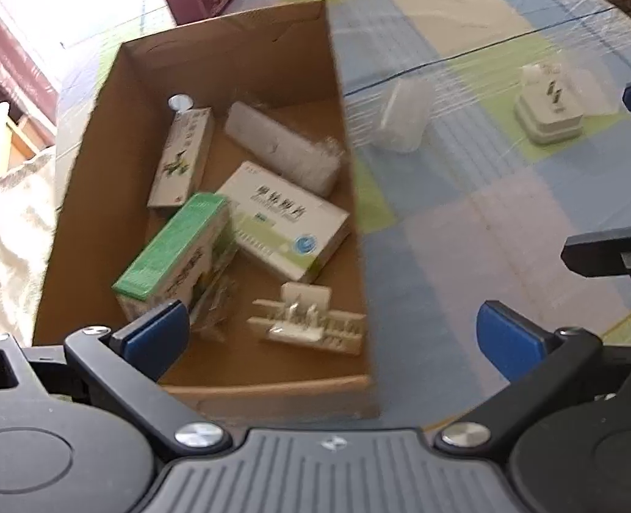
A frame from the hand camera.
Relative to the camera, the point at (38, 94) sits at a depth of 1.405 metres.
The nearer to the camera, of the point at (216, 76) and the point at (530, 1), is the point at (216, 76).
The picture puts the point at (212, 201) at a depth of 0.343 metres.
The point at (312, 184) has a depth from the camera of 0.405 metres.
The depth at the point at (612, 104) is 0.411 metres.
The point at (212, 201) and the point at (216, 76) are 0.172 metres apart.
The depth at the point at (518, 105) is 0.416 metres.
